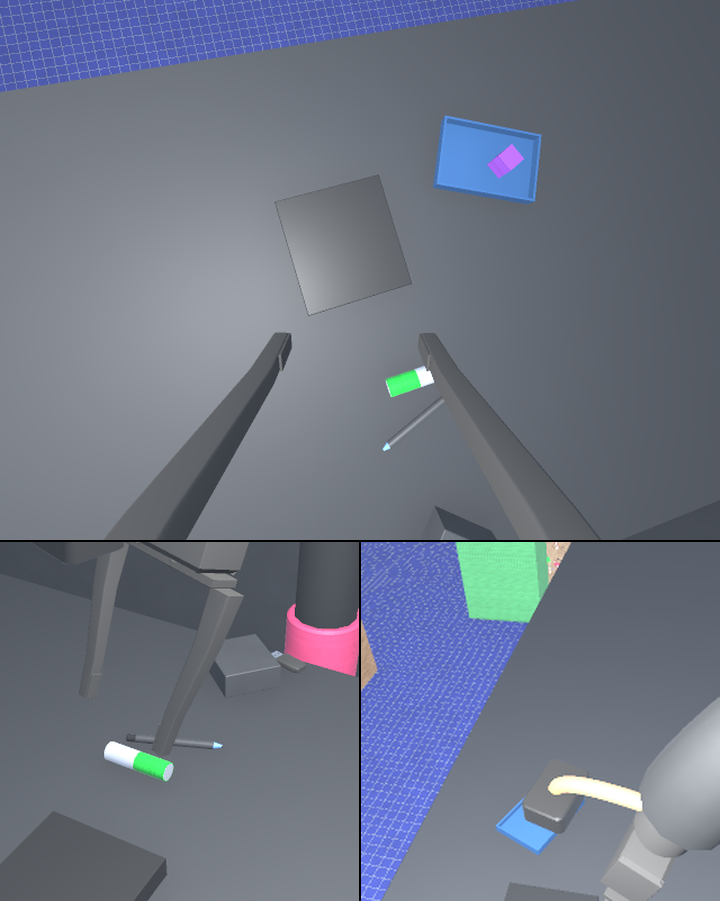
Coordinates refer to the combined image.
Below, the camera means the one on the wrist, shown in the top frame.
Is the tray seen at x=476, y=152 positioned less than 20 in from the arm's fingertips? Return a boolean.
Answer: True
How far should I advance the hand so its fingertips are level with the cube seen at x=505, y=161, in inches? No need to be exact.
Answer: About 7 in along the axis.
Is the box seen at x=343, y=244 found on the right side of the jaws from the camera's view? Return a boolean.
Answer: False
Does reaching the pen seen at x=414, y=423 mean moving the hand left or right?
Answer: Right, judging by the image.
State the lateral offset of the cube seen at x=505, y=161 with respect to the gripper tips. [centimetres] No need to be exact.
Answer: Maybe 16 cm right.
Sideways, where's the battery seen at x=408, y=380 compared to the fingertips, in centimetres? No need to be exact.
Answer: Should be 5 cm right.
